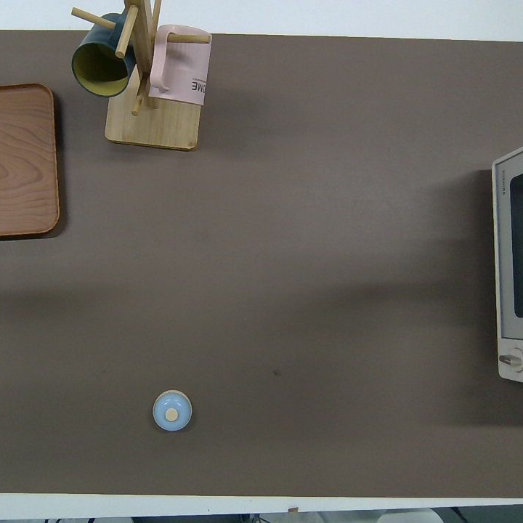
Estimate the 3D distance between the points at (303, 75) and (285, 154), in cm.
14.5
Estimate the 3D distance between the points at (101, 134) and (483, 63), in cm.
69.0
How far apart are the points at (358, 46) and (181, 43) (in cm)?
39.0
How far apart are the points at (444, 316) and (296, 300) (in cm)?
25.3
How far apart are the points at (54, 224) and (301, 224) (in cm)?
42.4
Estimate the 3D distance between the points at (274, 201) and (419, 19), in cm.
42.3
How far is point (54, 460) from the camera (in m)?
0.82
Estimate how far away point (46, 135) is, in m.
0.86
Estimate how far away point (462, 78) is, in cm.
88.2
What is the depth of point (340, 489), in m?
0.82
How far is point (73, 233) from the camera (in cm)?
85.2
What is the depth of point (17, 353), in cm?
83.9
